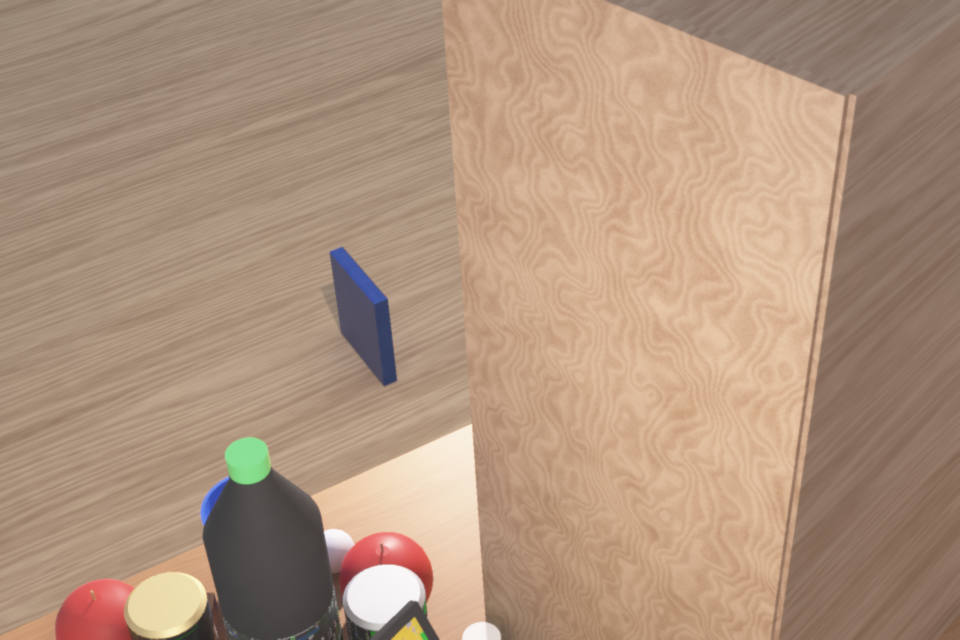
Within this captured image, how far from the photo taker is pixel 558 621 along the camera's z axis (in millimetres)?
1113

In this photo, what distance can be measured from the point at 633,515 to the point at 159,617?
41.6cm

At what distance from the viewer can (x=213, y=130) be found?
3.64 m

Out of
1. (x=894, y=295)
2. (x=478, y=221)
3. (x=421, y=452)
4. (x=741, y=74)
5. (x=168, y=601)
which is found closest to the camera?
(x=741, y=74)

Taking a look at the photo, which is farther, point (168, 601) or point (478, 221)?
point (168, 601)

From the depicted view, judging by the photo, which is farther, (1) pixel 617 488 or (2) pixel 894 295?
(1) pixel 617 488

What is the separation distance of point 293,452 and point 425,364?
341 millimetres

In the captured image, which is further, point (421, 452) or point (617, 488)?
point (421, 452)

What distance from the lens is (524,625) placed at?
115.7 centimetres

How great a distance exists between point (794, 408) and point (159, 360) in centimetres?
235.2

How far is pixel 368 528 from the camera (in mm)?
1372

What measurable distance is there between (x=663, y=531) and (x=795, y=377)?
0.669 feet

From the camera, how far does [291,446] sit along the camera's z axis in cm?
278.8

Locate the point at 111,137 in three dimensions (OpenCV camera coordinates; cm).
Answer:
(-92.2, -45.7, 363.9)

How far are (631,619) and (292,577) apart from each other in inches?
9.67

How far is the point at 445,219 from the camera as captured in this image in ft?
10.88

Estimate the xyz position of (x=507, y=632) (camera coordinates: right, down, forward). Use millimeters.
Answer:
(22, 255, 1185)

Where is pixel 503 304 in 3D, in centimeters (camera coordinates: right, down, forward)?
(1.5, -1.0, 94.5)

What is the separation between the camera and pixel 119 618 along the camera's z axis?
4.007 ft

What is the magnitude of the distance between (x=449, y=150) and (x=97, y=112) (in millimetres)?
939

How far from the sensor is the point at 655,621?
1.01m

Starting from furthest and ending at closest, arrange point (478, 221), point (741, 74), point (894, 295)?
point (478, 221) > point (894, 295) > point (741, 74)

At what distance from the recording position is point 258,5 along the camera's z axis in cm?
412.2
